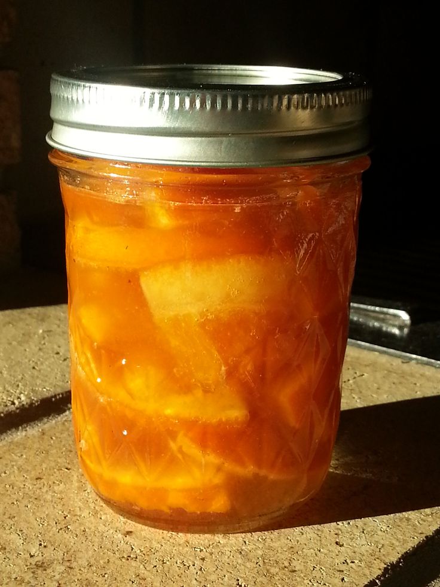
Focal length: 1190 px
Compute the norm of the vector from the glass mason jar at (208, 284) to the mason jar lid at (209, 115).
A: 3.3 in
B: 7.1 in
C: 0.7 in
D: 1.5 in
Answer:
D
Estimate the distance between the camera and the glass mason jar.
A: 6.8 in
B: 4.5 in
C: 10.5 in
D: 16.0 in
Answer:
C
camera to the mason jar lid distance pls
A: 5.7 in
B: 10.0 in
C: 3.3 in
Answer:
B
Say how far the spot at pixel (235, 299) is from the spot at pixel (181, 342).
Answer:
0.6 in
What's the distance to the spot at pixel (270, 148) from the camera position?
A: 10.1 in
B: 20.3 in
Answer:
A
